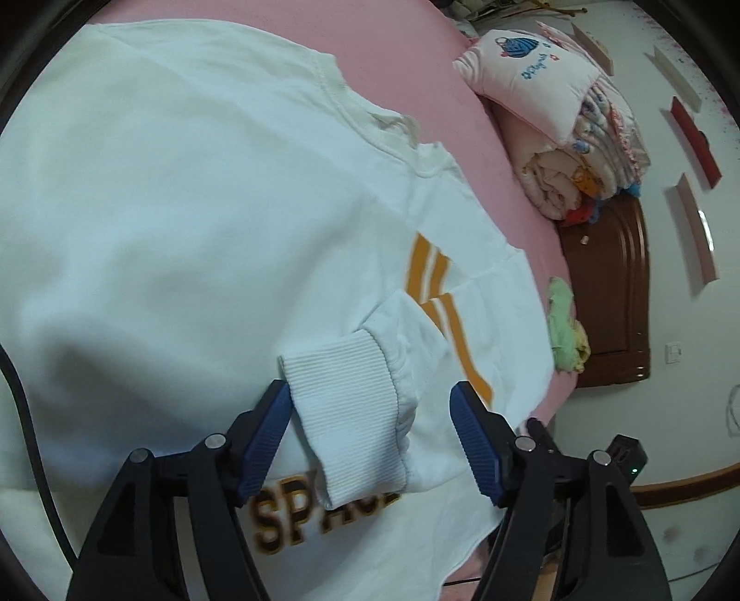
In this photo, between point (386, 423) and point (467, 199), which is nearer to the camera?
point (386, 423)

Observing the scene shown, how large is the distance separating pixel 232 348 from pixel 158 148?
3.45 inches

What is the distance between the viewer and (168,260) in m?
0.079

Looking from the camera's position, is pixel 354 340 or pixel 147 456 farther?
pixel 354 340

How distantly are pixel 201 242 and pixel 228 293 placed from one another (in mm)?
22

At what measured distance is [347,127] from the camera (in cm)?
16.7

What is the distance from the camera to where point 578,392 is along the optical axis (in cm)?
99.5

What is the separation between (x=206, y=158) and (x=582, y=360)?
1068 millimetres

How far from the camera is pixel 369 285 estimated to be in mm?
156

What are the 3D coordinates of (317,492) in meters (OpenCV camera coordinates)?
(-0.024, 0.084, 0.114)

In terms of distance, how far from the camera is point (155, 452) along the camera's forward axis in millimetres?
70

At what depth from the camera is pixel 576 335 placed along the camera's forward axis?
29.96 inches

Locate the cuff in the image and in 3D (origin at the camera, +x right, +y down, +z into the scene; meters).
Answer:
[352, 416], at (-0.007, 0.046, 0.121)

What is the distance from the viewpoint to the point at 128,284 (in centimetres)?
6.7

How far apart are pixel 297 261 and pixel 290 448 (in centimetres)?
8.1

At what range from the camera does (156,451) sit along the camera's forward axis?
0.070 metres

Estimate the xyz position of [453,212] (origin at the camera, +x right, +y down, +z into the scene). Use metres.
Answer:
(0.088, -0.106, 0.276)

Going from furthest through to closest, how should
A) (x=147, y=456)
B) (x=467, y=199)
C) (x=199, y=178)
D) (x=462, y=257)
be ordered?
1. (x=467, y=199)
2. (x=462, y=257)
3. (x=199, y=178)
4. (x=147, y=456)
